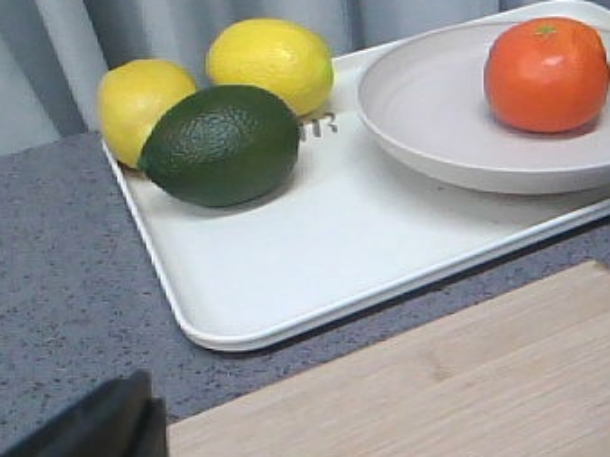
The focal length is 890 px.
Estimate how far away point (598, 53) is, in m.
0.508
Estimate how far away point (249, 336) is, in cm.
39.5
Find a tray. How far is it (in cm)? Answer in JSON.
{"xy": [360, 232], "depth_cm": 47.7}
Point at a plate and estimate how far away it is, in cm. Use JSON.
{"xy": [423, 105], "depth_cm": 59.4}
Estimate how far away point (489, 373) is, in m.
0.362
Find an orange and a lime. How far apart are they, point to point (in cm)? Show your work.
Orange: at (547, 65), depth: about 49.7 cm
Lime: at (222, 147), depth: about 47.1 cm
Gap across the image: about 18.2 cm
Depth gap = 49.7 - 47.1 = 2.6 cm
Distance = sqrt(gap across the image^2 + depth gap^2) = sqrt(18.2^2 + 2.6^2) = 18.4 cm
